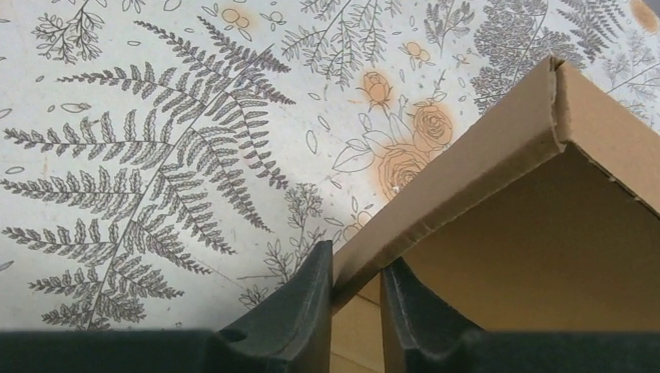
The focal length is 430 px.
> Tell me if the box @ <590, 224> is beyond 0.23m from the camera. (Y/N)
N
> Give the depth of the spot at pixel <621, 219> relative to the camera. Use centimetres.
12.5
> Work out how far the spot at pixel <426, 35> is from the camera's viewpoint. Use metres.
0.273
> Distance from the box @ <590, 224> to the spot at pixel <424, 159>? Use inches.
4.6
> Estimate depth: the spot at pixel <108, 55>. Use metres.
0.193
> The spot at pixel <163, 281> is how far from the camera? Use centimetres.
16.9
